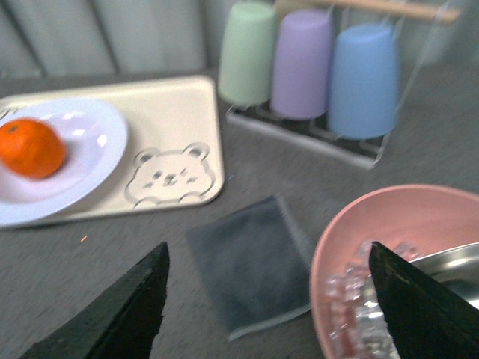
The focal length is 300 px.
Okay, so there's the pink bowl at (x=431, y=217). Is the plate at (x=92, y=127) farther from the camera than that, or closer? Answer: farther
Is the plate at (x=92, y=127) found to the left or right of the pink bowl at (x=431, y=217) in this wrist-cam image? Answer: left
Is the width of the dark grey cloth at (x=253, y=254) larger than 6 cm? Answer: yes
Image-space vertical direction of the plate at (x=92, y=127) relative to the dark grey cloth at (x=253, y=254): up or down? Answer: up
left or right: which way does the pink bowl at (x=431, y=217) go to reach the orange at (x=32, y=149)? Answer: left
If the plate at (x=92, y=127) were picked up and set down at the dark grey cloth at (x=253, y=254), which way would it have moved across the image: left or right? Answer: right
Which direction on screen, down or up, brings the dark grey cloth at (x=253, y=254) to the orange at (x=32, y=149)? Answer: up
